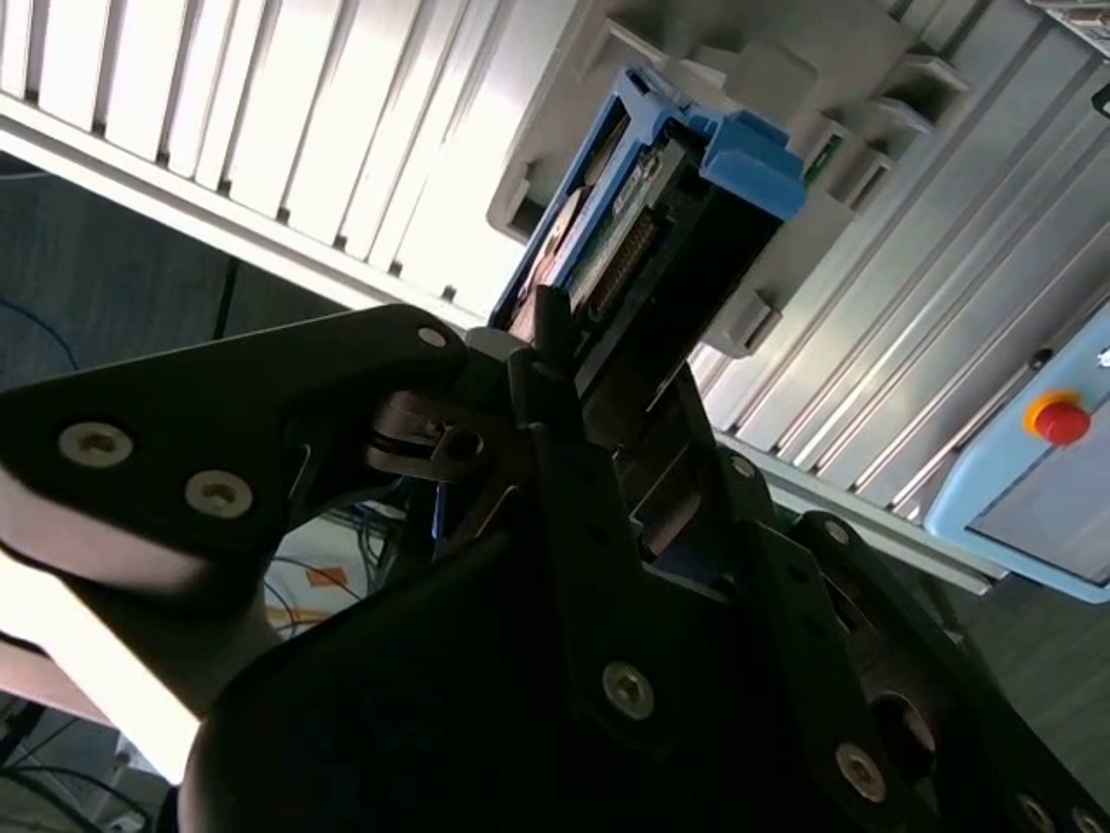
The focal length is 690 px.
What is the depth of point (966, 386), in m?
0.51
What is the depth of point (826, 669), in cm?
8.1
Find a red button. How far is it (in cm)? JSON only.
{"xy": [1062, 424], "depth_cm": 45.3}
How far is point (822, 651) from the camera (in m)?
0.08
